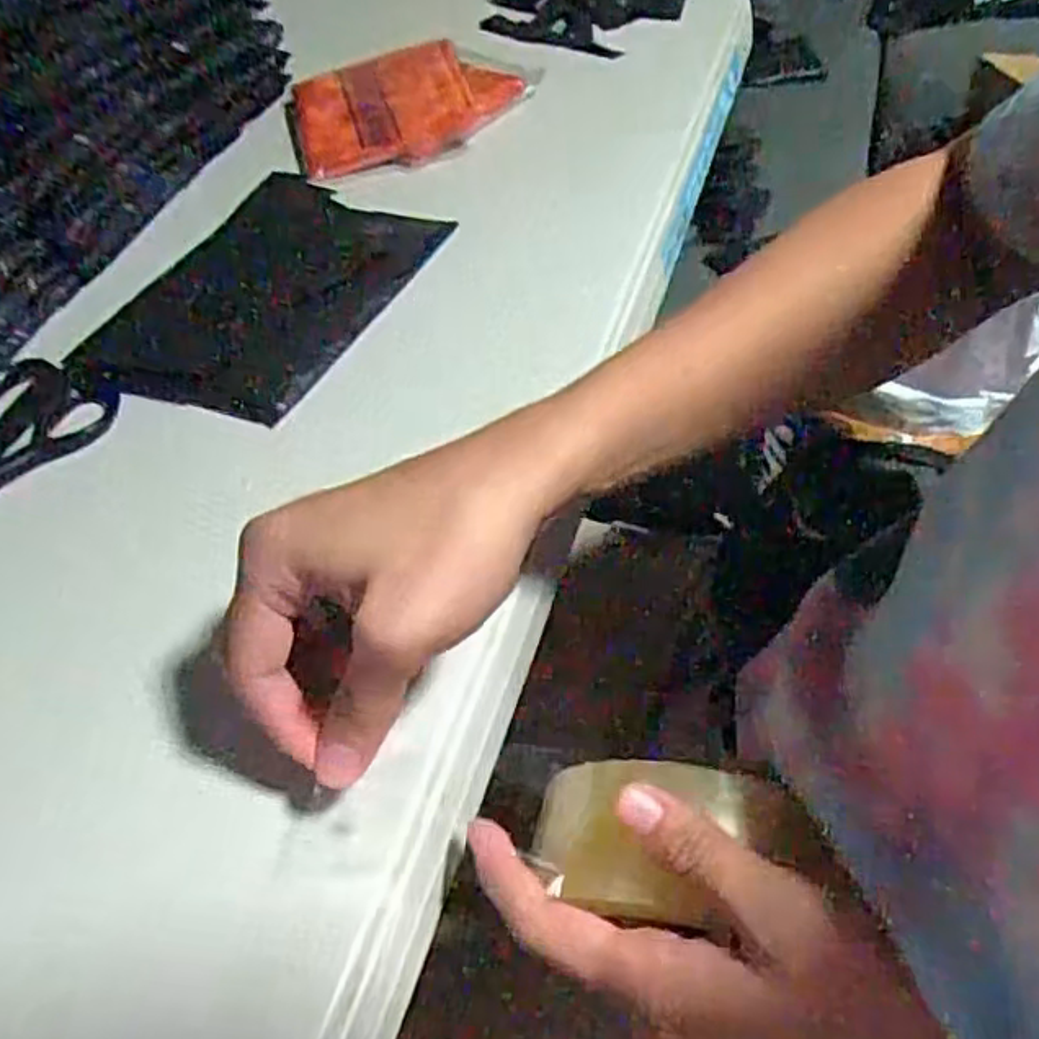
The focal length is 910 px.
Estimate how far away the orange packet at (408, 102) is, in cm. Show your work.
Edge pixels: (293, 147), (527, 80)
Actual span ≈ 17.2 cm
Span in the image = √((527 - 293)² + (147 - 80)²) = 243 px
Distance from the camera = focal length × actual span / span in the image = 910 × 17.2 / 243 = 64.4 cm
